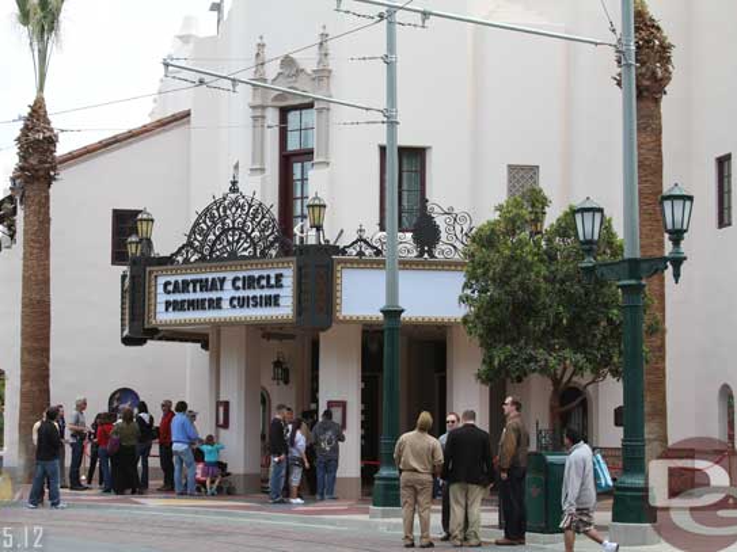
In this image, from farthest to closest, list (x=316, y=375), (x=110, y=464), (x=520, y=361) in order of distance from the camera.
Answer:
(x=316, y=375) > (x=110, y=464) > (x=520, y=361)

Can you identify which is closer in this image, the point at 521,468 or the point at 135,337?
the point at 521,468

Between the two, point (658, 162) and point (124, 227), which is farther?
point (124, 227)

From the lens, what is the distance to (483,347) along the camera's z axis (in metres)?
25.4

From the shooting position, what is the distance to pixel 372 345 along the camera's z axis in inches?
1350

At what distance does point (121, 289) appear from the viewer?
34.7 m

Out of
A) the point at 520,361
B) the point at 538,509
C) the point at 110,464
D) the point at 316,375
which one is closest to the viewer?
the point at 538,509

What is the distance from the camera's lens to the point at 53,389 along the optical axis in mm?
36887

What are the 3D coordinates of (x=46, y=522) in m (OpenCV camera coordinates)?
(-4.85, 3.72, 21.28)

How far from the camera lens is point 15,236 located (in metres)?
38.3

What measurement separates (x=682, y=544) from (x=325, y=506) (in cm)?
883

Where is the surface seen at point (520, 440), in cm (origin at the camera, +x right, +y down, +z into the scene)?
(207, 223, 1925)

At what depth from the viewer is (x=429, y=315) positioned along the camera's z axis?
90.4ft

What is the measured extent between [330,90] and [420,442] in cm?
1318

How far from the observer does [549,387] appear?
29946 mm

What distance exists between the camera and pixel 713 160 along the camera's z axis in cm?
2898

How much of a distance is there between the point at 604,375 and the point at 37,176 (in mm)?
13710

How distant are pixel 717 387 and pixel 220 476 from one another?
10.4 meters

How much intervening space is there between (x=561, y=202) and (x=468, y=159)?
2.20 meters

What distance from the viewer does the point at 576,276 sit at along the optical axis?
24.7 meters

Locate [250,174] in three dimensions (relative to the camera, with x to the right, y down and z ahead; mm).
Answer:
(-2668, -2300, 31921)

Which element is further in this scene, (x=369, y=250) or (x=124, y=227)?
(x=124, y=227)

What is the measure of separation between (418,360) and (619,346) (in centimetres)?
1064
